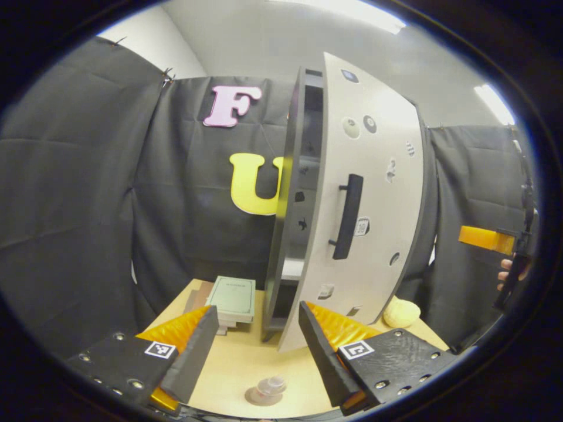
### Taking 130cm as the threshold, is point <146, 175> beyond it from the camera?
No

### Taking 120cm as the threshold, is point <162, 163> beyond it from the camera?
No

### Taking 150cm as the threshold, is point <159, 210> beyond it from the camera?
No

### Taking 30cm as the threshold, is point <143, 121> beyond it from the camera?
Yes

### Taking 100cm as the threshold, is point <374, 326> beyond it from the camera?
No

